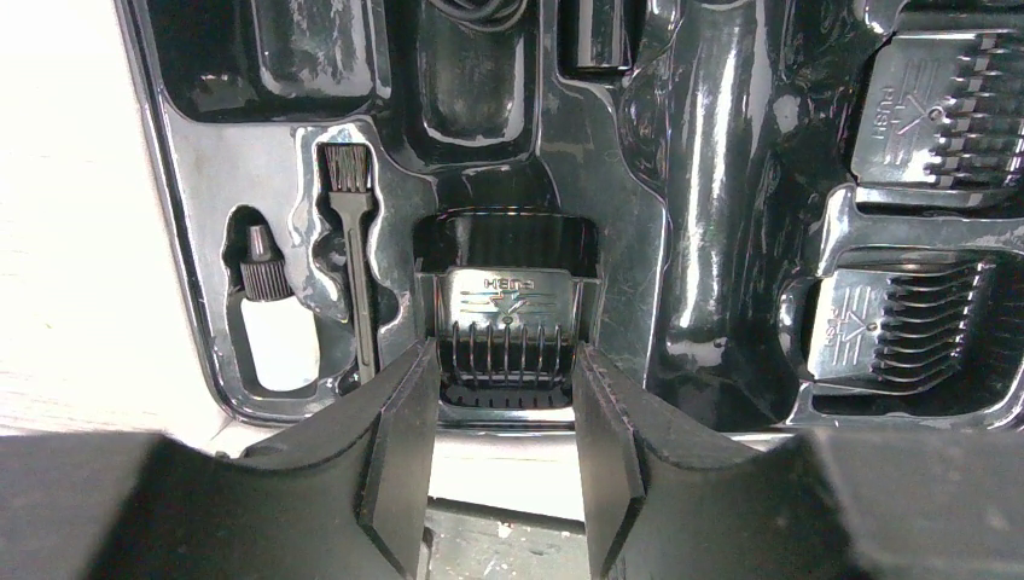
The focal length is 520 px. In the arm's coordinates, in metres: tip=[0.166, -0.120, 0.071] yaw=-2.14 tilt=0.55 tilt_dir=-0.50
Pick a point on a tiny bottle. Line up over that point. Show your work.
Tiny bottle: pixel (279, 319)
Spot straight below the gripper: (501, 347)
Offset right in the image ≈ -0.067 m
Offset up in the image ≈ 0.007 m
Image right, in the arm's axes = (cos(yaw), sin(yaw)) = (cos(-2.14), sin(-2.14)) = (-0.539, -0.842)
Image up, in the arm's axes = (-sin(yaw), cos(yaw)) = (0.842, -0.539)
Move = offset right × image right + offset up × image up = -0.067 × (-0.539, -0.842) + 0.007 × (0.842, -0.539) = (0.042, 0.053) m
Target = tip + move = (0.166, -0.120) + (0.042, 0.053) = (0.208, -0.067) m
Length of the move = √(0.042² + 0.053²) = 0.068 m
Lined up before moving (within 0.02 m)? 0.068 ≥ 0.02, so no
